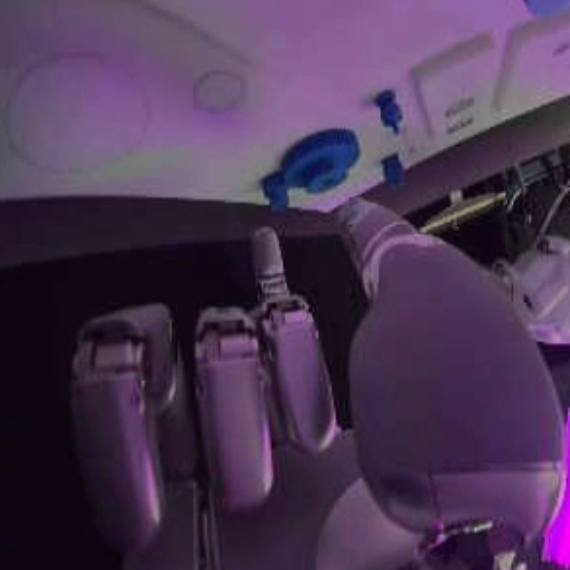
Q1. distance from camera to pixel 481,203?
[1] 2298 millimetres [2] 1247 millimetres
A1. [2]

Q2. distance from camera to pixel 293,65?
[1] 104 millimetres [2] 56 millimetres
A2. [1]

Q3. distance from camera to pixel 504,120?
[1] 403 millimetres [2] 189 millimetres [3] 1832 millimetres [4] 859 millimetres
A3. [2]

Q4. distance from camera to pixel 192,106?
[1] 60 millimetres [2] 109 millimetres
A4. [2]

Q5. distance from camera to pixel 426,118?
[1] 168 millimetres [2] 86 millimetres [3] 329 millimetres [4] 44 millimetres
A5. [1]

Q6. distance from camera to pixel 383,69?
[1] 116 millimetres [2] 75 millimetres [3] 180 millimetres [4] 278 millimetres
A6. [1]

